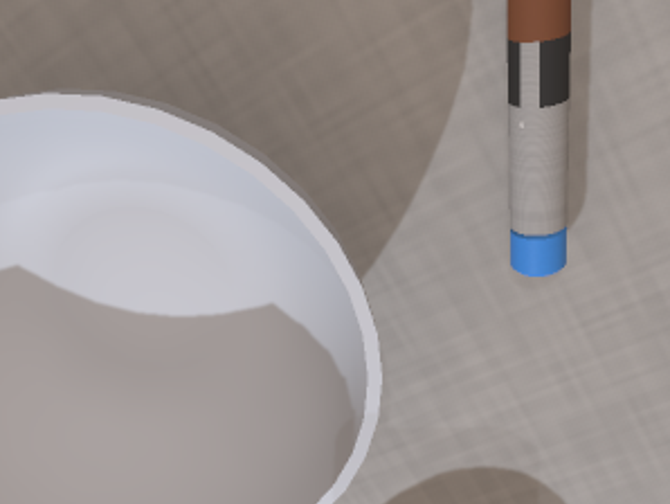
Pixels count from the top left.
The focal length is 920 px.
Operator: camera to the spot at pixel (664, 32) distance pls
I need it in cm.
Robot: 19.9 cm
Operator: What's the camera's distance to the spot at pixel (585, 208)? I need it in cm.
Robot: 21.7 cm
Operator: What distance separates the marker at (538, 43) from the bowl at (113, 329)? I need it in cm.
Robot: 12.4 cm
Operator: Distance of the bowl at (113, 329) from the lens? I need it in cm.
Robot: 23.8 cm
Operator: Figure out whether the spot at pixel (133, 464) or the marker at (538, 43) is nearer the camera.
Robot: the marker at (538, 43)
